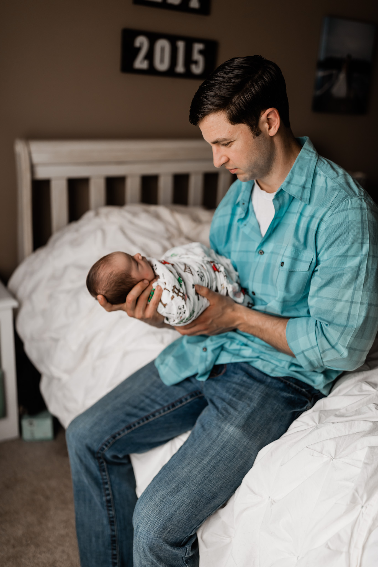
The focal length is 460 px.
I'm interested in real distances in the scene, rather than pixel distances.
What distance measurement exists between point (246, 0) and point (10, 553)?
8.83 ft

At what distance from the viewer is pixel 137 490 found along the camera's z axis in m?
1.28

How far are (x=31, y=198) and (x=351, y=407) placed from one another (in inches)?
63.0

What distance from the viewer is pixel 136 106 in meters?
2.31

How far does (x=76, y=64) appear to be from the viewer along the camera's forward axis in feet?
6.87

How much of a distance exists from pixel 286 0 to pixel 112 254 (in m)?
2.15

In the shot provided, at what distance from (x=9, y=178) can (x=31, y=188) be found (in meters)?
0.13

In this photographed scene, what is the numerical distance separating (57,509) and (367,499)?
121 centimetres

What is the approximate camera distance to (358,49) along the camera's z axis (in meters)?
2.90

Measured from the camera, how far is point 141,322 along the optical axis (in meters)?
1.55

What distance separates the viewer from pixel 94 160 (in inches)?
84.6

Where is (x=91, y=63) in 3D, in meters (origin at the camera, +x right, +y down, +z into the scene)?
(-0.45, -1.01, 2.13)

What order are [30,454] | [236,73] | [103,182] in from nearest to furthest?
[236,73]
[30,454]
[103,182]

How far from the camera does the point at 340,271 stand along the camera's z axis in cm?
99

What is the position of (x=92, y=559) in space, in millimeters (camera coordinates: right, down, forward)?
(-257, 732, 1223)

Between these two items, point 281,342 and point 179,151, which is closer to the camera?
point 281,342

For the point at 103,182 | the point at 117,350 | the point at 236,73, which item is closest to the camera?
the point at 236,73

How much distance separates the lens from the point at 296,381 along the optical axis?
1169 millimetres

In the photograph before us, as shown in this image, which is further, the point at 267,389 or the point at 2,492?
the point at 2,492

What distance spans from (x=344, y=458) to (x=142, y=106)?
1.99 meters

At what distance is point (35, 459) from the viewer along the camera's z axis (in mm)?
1827

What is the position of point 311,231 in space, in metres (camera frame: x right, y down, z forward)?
(0.28, -0.12, 1.07)
